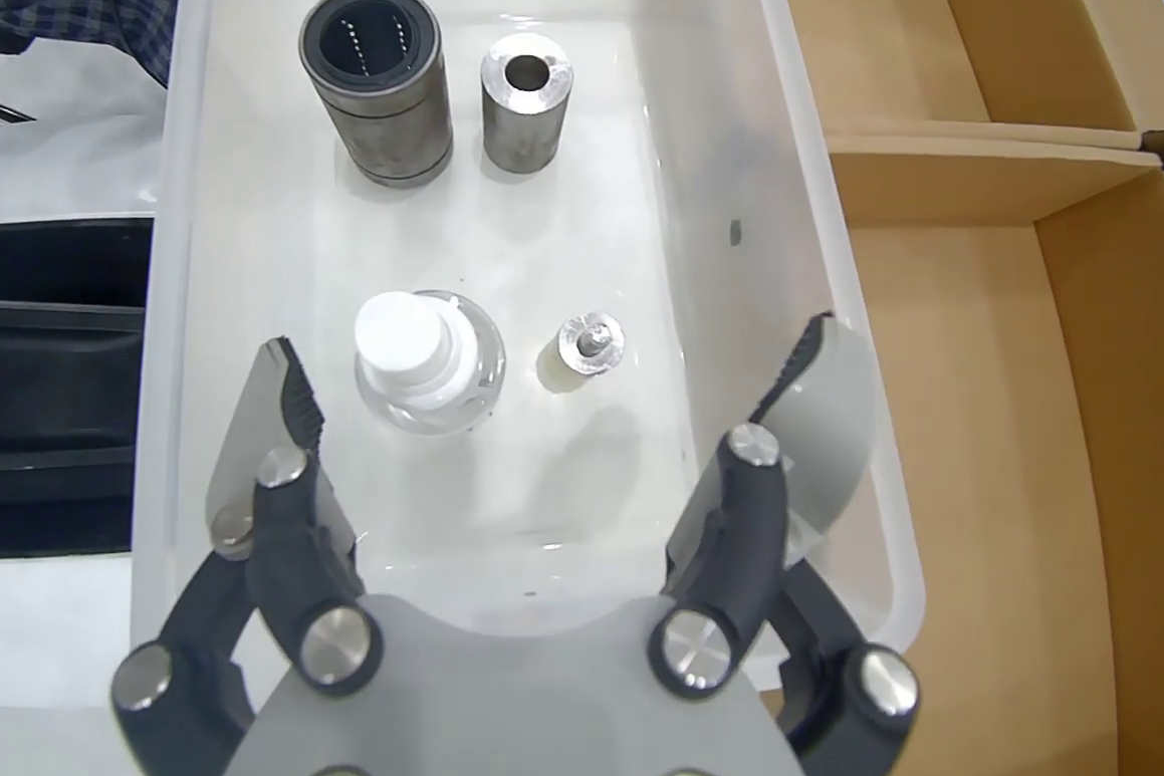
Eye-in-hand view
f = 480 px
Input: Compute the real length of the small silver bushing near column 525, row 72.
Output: That's around 5.9 cm.
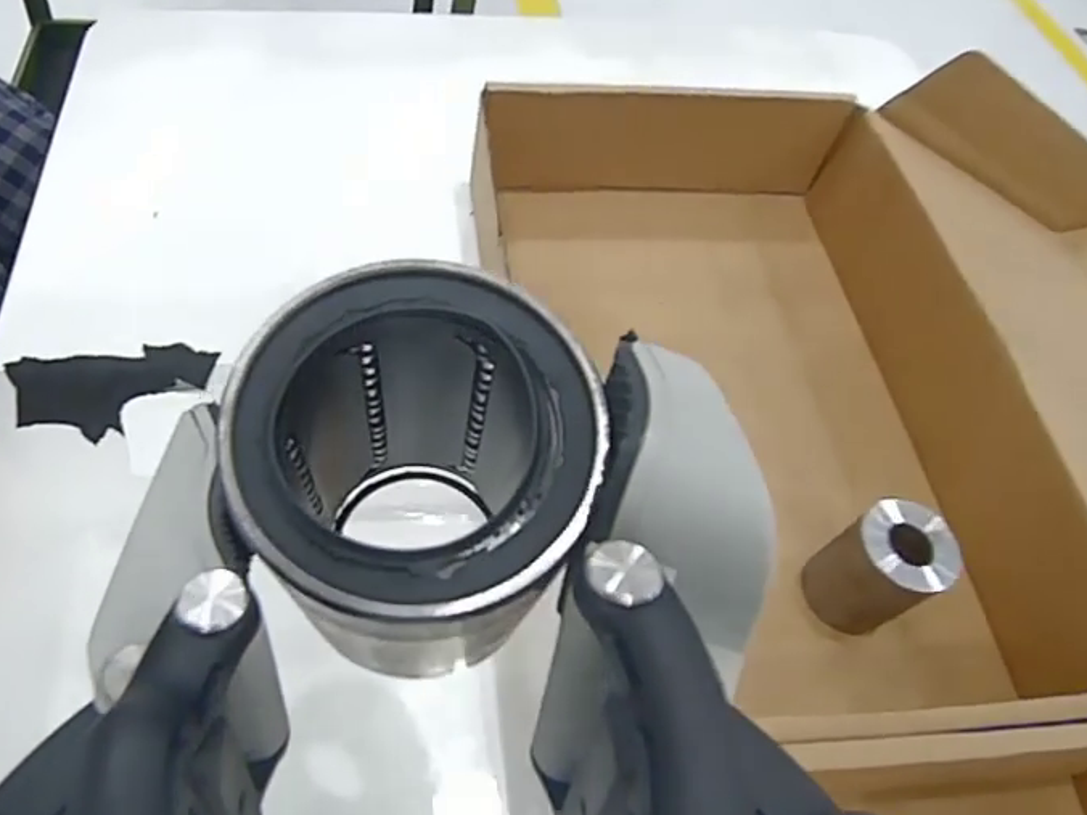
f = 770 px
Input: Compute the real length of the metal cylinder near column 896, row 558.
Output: That's around 6.3 cm.
